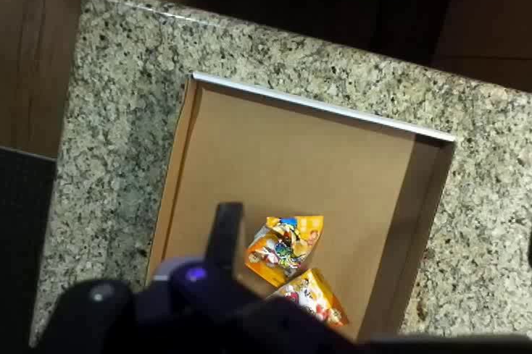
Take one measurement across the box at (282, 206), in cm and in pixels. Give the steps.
True span ≈ 33.5 cm
Opposite edges: (166, 177), (426, 243)
Span in pixels = √((426 − 166)² + (243 − 177)²) = 268 px
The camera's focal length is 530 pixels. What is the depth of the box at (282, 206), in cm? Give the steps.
Distance = focal length × true span ÷ span in pixels = 530 × 33.5 ÷ 268 = 66.2 cm
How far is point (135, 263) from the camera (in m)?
0.714
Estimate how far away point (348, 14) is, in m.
1.454
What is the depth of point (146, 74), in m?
0.661
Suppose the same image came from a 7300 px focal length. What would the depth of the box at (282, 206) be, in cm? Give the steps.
Distance = focal length × true span ÷ span in pixels = 7300 × 33.5 ÷ 268 = 912.5 cm
